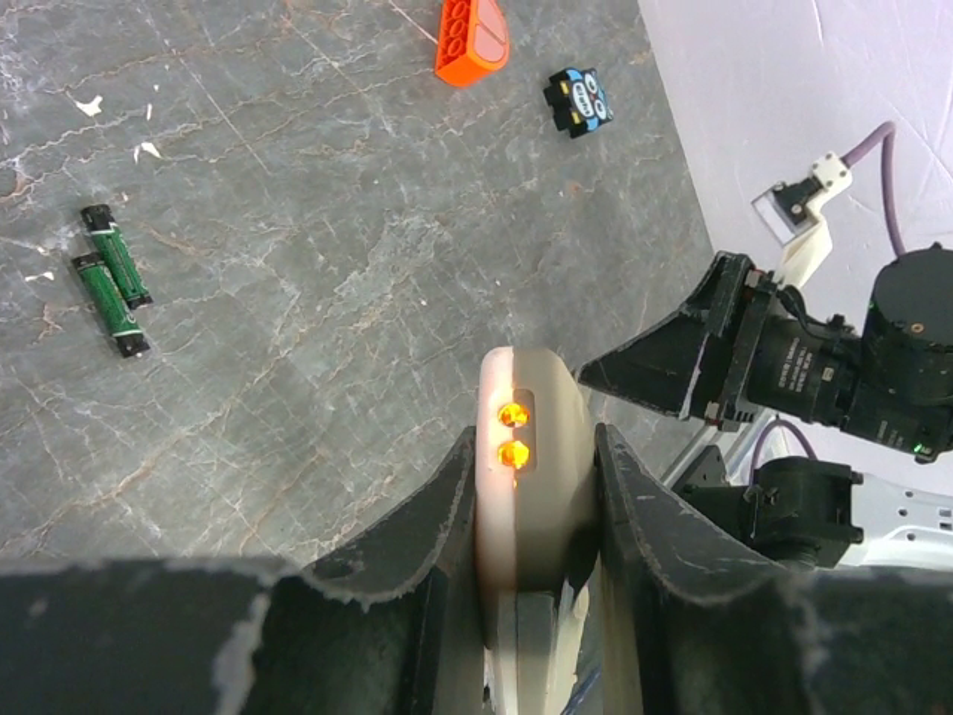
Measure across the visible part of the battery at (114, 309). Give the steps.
Physical span: about 4.2 cm
Edges: (85, 256), (138, 354)
Apparent span = sqrt((138 - 85)^2 + (354 - 256)^2) = 111 px
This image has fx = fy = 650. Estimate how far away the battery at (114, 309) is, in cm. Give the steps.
Depth = focal length * physical span / apparent span = 650 * 4.2 / 111 = 24.6 cm
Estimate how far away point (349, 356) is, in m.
0.344
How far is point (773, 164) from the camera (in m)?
0.730
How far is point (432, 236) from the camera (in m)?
0.406
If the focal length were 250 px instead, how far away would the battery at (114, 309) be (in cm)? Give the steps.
Depth = focal length * physical span / apparent span = 250 * 4.2 / 111 = 9.5 cm
